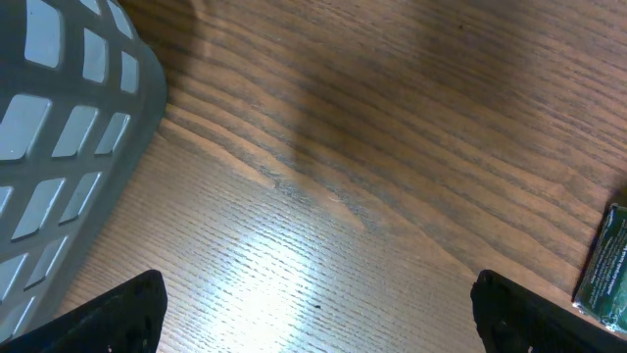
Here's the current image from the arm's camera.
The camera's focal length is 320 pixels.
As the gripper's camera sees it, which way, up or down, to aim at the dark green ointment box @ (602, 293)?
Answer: I'd say down.
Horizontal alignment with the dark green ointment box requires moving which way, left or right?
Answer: Should be right.
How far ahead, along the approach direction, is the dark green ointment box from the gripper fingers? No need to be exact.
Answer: Around 6cm to go.
